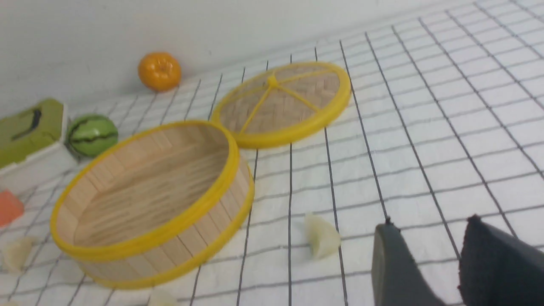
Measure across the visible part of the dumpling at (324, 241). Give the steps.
Actual span ≈ 3.9 cm
Edge pixels: (316, 216), (329, 255)
Span in the image = √((329 − 316)² + (255 − 216)²) = 41 px
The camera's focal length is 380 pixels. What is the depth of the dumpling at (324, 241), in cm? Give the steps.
Distance from the camera = focal length × actual span ÷ span in the image = 380 × 3.9 ÷ 41 = 36.1 cm
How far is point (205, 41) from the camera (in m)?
0.783
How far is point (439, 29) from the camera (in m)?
0.630
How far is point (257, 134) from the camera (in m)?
0.524
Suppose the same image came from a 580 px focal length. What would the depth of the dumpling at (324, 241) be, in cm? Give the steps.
Distance from the camera = focal length × actual span ÷ span in the image = 580 × 3.9 ÷ 41 = 55.2 cm
